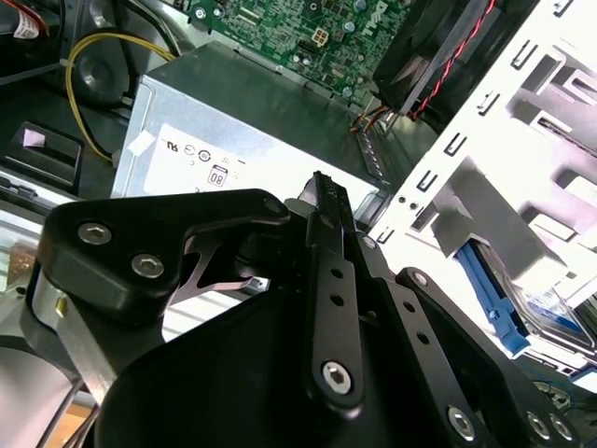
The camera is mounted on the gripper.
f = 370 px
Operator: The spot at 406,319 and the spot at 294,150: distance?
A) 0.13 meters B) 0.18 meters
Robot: A
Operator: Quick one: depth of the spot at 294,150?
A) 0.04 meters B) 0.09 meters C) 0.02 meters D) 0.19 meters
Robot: D
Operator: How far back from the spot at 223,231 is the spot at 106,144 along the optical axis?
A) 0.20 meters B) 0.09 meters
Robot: A
